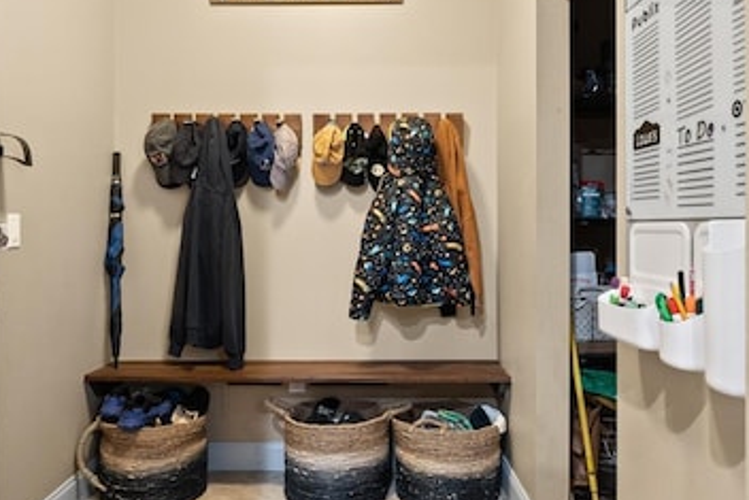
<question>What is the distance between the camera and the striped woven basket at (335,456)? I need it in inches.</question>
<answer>102.5 inches</answer>
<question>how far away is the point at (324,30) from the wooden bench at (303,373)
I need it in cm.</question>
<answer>144.0 centimetres</answer>
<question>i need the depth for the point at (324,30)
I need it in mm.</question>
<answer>3010 millimetres</answer>
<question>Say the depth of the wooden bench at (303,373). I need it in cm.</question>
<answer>282.3 centimetres</answer>
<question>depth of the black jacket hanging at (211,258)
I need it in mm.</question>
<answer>2892 millimetres</answer>
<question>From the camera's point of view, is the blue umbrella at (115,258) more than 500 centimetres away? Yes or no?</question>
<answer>no</answer>
